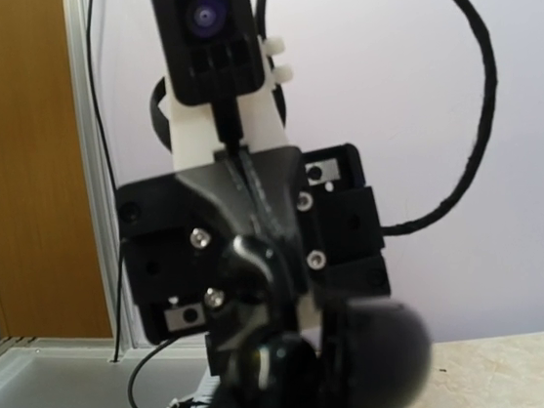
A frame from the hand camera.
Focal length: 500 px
Question: Which is the more faraway one, the spot at (x=67, y=19) or the spot at (x=206, y=209)? Tell me briefly.
Answer: the spot at (x=67, y=19)

Question: From where the camera is, is the spot at (x=291, y=188) the more distant one compared to the spot at (x=506, y=76)?
Answer: no

Question: I want to know how far the spot at (x=106, y=86) is from the camera. Answer in a sentence.
Answer: That's 0.787 metres.

Question: camera to the spot at (x=230, y=77) distance pls
Answer in a sentence.
Answer: It's about 0.177 metres away.

Question: What's the distance from my viewpoint to the spot at (x=492, y=19)? Tell me briefly.
Answer: Roughly 0.704 metres from the viewpoint.

